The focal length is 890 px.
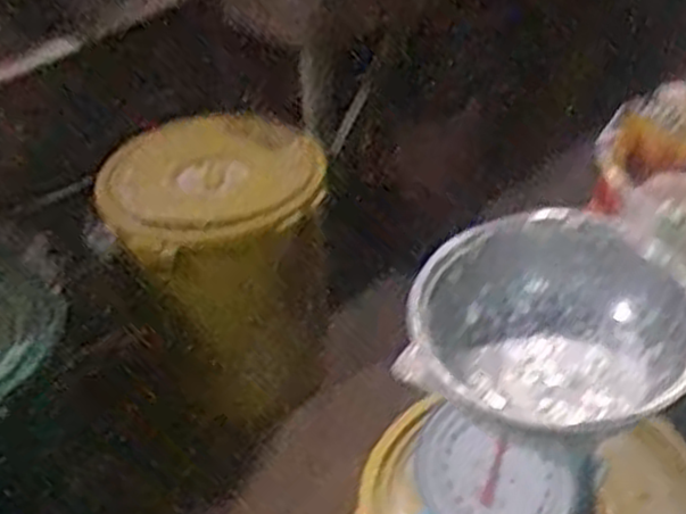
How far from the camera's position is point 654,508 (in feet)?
3.667

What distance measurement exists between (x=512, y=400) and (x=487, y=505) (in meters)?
0.202

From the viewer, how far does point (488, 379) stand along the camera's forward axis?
3.075 ft

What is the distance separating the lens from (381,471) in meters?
1.153

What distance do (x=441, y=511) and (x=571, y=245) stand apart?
37.5cm

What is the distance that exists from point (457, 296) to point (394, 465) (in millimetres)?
302

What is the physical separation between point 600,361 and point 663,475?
286mm

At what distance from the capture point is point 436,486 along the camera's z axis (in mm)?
1097

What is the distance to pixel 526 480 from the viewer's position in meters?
1.010

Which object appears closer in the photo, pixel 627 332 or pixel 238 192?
pixel 627 332

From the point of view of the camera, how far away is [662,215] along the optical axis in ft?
4.076

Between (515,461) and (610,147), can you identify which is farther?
(610,147)

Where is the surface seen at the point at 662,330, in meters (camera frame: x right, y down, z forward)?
(0.342, 0.078, 0.926)

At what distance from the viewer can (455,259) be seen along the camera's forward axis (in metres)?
0.963

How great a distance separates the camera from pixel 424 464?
1095 millimetres

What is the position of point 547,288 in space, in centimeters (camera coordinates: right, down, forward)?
(23.6, 3.6, 100.8)

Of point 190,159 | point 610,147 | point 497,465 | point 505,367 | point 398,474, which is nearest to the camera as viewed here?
point 505,367

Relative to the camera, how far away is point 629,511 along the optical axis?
1129mm

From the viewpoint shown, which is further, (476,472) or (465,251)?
(476,472)

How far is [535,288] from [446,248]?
12.3 cm

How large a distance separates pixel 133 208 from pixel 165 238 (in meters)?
0.081

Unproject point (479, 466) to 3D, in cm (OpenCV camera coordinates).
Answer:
(16.5, 25.3, 105.6)

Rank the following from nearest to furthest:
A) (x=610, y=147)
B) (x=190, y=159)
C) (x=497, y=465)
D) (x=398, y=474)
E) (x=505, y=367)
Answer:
(x=505, y=367) < (x=497, y=465) < (x=398, y=474) < (x=610, y=147) < (x=190, y=159)
